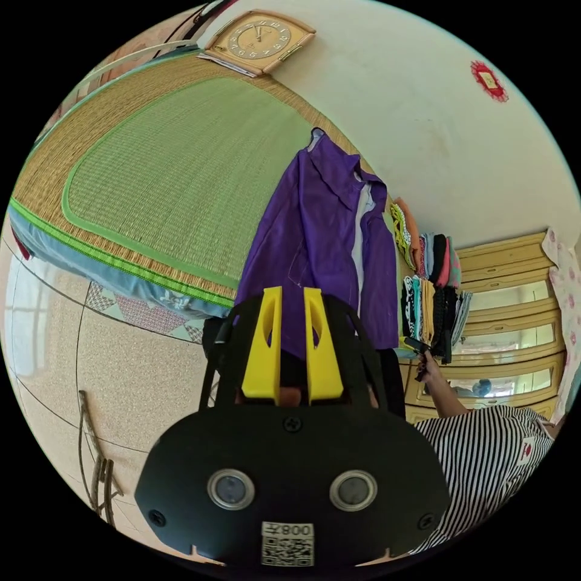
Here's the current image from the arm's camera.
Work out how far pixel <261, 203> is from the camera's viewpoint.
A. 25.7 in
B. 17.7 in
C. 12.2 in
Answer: C.
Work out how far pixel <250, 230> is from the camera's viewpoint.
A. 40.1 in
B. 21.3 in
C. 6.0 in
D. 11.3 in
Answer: D.
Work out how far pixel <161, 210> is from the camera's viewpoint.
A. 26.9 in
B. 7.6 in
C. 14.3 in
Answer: B.
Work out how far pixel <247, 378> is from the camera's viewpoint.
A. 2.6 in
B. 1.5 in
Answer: A.
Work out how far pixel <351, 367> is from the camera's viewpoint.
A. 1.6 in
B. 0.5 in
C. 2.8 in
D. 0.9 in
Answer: C.
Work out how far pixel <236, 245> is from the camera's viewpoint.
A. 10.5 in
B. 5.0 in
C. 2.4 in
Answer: A.
